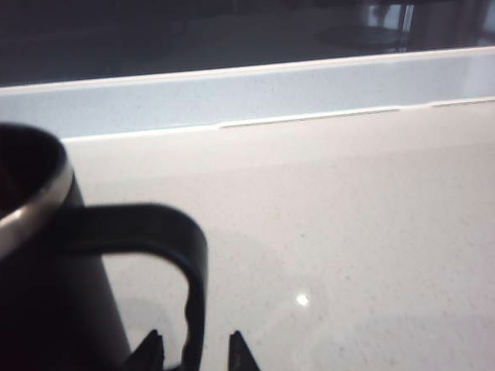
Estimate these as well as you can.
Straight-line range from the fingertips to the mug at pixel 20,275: 0.045 m.
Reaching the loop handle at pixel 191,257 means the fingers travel 0.000 m to the left, 0.028 m up and 0.000 m forward.
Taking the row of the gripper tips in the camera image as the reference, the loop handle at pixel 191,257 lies above it.
